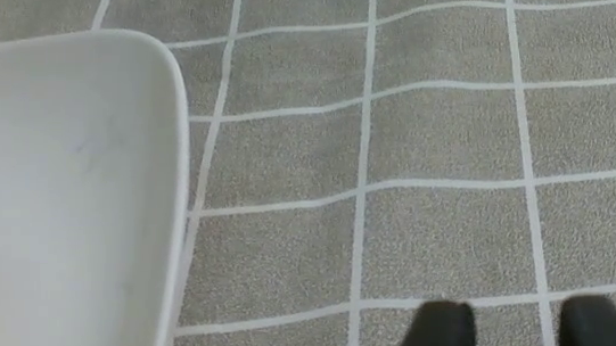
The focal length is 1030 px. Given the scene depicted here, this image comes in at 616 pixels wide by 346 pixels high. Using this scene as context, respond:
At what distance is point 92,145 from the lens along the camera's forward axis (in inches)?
12.59

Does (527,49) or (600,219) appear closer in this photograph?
(600,219)

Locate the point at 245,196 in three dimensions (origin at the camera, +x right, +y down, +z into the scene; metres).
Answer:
(-0.018, 0.007, 0.309)

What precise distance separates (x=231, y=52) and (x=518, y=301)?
0.472 ft

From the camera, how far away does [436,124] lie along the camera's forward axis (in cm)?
31.2

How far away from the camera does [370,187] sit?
0.300 meters

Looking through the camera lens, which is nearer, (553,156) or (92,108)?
(553,156)

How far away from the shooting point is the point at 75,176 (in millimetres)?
314

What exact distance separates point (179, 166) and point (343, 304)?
58 millimetres

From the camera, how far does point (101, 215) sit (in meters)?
0.303

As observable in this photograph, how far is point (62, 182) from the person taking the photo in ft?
1.031

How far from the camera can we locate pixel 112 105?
0.323 meters

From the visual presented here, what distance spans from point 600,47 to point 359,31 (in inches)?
3.27

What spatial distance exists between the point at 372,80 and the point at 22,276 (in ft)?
0.387

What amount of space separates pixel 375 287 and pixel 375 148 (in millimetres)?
52

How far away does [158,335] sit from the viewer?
254mm

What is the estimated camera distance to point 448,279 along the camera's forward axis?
27.3cm

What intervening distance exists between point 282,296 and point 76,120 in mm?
92

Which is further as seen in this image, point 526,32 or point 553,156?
point 526,32

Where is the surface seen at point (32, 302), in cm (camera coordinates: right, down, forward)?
(-7.0, 3.3, 28.7)

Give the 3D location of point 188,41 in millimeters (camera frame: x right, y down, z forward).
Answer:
(-41, -46, 368)
